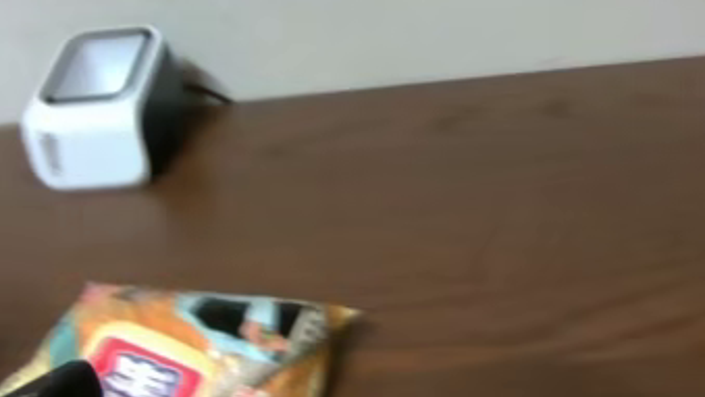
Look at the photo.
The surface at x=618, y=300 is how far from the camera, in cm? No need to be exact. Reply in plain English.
Looking through the camera, the surface at x=618, y=300 is about 33 cm away.

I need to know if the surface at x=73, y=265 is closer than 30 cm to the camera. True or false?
false

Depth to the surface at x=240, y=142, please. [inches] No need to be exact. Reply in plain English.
The distance between the lens and the surface at x=240, y=142 is 22 in.

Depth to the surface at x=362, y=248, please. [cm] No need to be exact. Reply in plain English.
Measured from the camera, the surface at x=362, y=248 is 41 cm away.

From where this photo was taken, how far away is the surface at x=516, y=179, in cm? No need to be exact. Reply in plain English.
The depth of the surface at x=516, y=179 is 44 cm.

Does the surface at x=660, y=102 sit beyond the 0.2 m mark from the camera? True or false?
true

